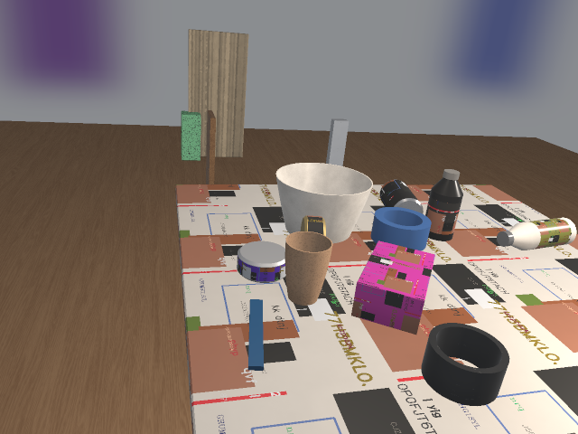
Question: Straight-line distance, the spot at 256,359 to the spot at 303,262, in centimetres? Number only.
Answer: 15.1

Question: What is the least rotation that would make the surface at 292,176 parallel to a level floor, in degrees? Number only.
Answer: 77

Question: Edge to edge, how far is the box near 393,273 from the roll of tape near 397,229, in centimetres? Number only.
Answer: 9.1

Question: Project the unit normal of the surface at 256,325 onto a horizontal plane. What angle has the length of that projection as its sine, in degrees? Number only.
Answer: 0

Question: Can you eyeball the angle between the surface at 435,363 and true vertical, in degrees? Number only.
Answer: 0

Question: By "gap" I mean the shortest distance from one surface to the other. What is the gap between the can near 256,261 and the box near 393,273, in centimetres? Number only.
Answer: 12.2

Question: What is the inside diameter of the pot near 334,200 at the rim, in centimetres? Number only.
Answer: 18.2

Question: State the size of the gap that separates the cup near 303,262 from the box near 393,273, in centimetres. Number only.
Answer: 4.7

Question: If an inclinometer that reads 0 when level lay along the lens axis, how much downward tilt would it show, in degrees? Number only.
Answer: 24

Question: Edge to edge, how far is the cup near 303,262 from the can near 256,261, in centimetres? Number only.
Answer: 2.4

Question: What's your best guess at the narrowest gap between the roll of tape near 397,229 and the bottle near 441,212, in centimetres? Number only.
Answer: 1.4

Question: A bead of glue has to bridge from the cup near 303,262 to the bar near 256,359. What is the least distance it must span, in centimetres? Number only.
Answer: 4.1

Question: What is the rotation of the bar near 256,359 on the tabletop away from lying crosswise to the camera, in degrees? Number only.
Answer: 87

